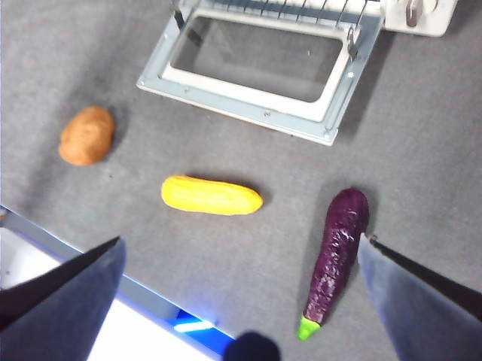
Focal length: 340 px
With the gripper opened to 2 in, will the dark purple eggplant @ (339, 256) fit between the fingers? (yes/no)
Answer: Yes.
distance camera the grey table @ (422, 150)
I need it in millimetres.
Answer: ~382 mm.
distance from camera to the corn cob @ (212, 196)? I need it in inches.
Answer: ~16.2 in.
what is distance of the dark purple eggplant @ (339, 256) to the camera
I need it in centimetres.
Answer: ~35.4 cm.
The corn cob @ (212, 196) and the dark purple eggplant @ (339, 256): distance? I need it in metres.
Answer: ~0.161 m.
